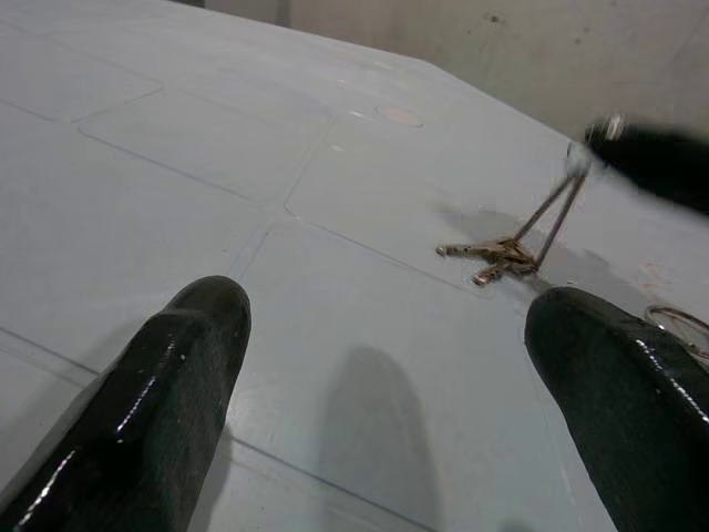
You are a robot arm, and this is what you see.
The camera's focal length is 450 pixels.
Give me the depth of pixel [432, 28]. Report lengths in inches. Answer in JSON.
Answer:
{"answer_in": 41.5}
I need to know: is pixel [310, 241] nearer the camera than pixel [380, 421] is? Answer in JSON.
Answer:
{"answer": false}
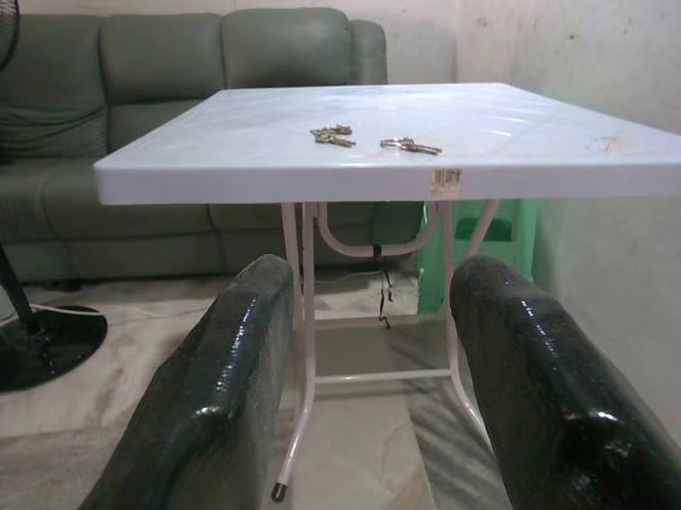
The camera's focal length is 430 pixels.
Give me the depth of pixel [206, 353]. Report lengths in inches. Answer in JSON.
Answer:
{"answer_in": 2.5}
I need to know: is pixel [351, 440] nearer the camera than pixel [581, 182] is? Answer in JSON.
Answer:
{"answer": false}
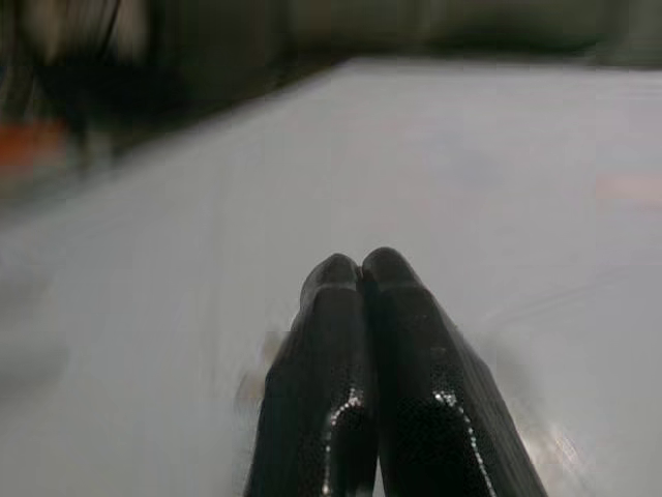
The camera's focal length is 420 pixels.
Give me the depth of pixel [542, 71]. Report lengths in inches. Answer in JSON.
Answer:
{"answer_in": 35.1}
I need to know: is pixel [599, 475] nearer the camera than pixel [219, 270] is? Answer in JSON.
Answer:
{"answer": true}
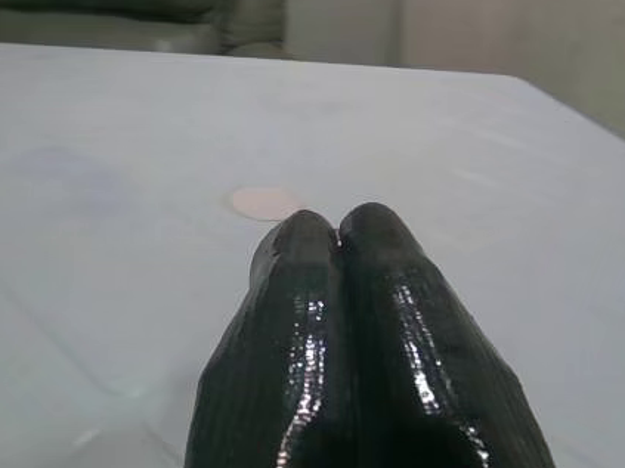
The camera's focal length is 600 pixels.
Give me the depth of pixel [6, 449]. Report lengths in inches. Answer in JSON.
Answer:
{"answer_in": 7.3}
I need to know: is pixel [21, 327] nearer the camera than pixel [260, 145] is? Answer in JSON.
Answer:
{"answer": true}
